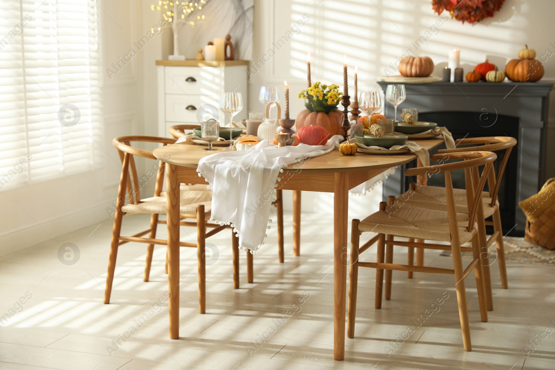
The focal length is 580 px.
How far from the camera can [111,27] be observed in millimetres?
4551

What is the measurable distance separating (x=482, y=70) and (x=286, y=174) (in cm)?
254

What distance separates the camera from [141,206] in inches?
113

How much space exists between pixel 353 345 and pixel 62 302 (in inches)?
58.6

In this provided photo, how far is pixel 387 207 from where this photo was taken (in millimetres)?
2781

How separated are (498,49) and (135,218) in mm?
3077

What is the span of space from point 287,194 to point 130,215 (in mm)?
1336

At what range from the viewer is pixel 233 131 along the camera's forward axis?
9.61 ft

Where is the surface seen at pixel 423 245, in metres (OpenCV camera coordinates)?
(0.67, 0.28, 2.67)

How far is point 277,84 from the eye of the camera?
4.86 m

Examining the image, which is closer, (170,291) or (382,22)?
(170,291)

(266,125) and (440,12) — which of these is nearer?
(266,125)

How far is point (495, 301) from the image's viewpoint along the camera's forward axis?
2992 mm

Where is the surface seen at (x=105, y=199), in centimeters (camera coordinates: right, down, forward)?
(-138, 12, 466)

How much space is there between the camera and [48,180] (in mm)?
4035

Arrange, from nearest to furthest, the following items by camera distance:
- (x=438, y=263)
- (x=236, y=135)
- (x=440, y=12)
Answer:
(x=236, y=135) → (x=438, y=263) → (x=440, y=12)

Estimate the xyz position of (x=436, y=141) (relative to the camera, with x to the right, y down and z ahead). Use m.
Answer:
(0.81, -0.22, 2.96)

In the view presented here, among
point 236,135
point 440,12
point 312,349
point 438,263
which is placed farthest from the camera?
point 440,12

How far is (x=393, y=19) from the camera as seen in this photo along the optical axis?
4484 millimetres

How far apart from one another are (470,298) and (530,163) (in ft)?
4.75

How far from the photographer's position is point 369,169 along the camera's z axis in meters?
2.24

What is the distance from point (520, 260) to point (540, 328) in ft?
3.45

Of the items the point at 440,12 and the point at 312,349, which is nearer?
the point at 312,349
